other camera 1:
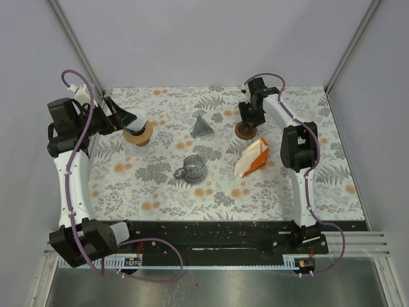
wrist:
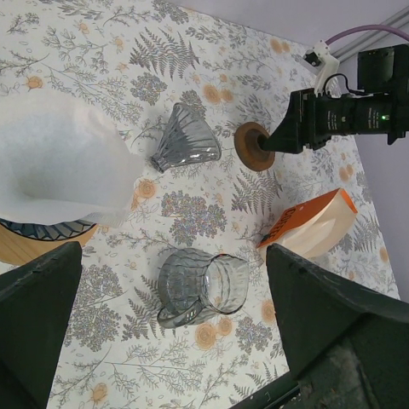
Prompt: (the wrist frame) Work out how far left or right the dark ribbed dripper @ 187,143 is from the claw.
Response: Right: 0.7 in

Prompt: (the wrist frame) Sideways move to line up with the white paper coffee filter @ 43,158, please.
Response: Left: 3.9 in

